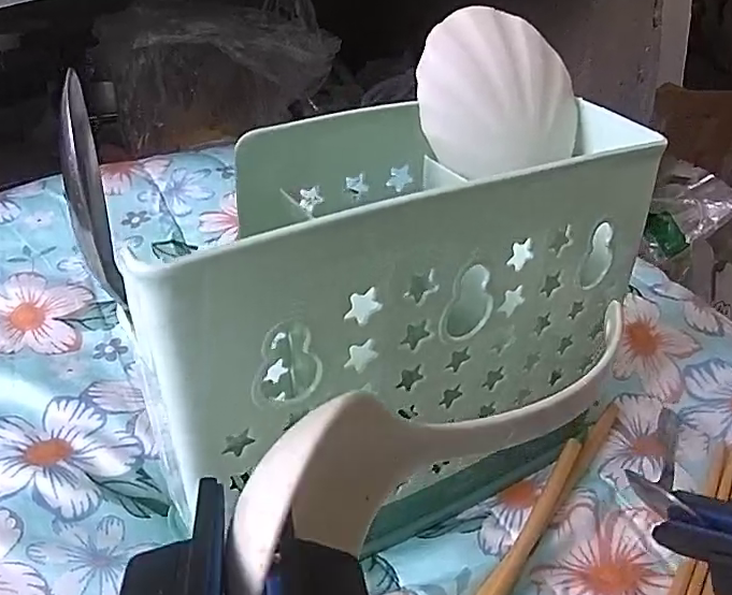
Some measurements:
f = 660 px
Question: What is the distance between the camera and pixel (713,451)? Reply in plain English.
Answer: I'd say 11 inches.

Question: Need to know how much deeper pixel (127,451) is than pixel (297,455). Reply in plain English.
Answer: About 5 inches.

Question: how far away is the cream plastic rice paddle seen at (347,460) from the camera in this shot
Reply in plain English.
Answer: The cream plastic rice paddle seen at (347,460) sits about 5 inches away.

Question: If I drew a straight line from pixel (644,266) to the cream plastic rice paddle seen at (347,460), how long would it be? Reply in plain English.
Answer: Close to 13 inches.

